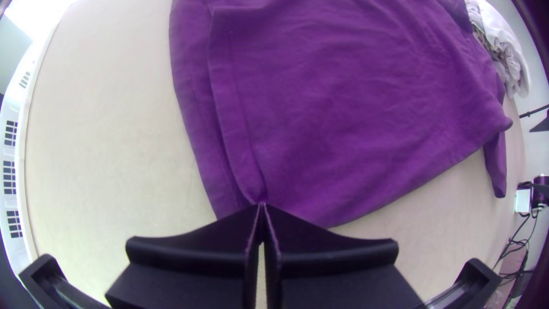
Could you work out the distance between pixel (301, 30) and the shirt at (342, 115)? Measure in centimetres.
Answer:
8.1 cm.
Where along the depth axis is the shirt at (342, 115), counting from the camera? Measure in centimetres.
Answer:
12.8 cm.
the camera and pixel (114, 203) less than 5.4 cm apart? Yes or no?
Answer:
No.
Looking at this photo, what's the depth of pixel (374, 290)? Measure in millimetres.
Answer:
31 mm.
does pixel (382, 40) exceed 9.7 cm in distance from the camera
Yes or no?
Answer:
Yes.
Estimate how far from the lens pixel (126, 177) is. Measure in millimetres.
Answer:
122 mm.
